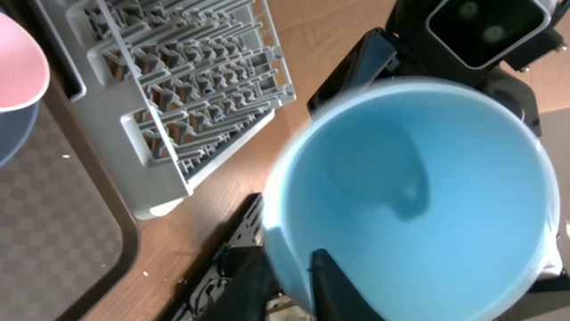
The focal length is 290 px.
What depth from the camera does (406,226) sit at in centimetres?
13.5

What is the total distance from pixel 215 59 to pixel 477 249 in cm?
55.8

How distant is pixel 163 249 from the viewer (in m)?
0.409

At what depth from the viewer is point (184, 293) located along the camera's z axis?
1.380 ft

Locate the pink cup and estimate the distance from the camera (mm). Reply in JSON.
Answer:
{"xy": [19, 61], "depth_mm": 214}

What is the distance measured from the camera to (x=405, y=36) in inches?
6.91

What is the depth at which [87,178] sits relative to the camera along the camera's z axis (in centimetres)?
32.4

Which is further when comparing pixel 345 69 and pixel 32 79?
pixel 32 79

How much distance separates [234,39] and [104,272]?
0.538 m

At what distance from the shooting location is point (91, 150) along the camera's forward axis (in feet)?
1.053

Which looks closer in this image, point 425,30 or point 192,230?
point 425,30

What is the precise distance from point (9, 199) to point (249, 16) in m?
0.587

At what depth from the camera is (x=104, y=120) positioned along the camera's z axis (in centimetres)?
31.7

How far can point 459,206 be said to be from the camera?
12.1 cm

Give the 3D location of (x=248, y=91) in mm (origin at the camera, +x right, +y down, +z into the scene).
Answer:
(-93, -165, 687)

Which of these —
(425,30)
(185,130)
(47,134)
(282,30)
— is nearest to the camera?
(425,30)

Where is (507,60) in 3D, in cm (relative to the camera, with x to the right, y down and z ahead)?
(11.9, -5.4, 15.4)

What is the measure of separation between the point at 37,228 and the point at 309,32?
0.751 metres
